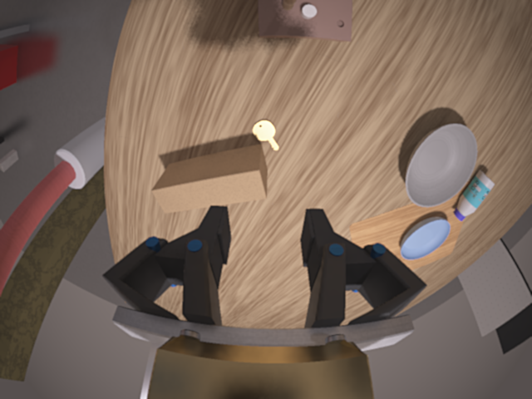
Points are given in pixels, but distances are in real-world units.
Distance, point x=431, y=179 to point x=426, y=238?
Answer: About 18.1 centimetres
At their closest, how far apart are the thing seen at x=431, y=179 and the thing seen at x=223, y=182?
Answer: About 19.9 centimetres
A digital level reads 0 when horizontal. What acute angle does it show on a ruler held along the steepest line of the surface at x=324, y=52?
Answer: About 0°
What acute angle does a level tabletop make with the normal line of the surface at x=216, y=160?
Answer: About 0°
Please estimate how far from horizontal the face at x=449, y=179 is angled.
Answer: About 44°
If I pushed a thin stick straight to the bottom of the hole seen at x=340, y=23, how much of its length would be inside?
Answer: About 0.5 centimetres
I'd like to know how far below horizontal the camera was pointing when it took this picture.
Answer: About 51°
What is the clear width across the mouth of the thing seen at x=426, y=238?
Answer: About 13.0 centimetres
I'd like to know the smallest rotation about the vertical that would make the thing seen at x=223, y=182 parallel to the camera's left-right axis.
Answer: About 12°
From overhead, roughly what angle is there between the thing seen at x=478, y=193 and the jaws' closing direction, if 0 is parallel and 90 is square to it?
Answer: About 75°
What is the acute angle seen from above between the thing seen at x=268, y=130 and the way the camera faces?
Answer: About 34°
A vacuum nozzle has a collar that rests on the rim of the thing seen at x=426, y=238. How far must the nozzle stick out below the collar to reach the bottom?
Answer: About 2.1 centimetres
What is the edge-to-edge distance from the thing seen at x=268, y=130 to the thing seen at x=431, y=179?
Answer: About 18.5 centimetres
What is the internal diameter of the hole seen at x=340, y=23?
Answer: About 0.8 centimetres
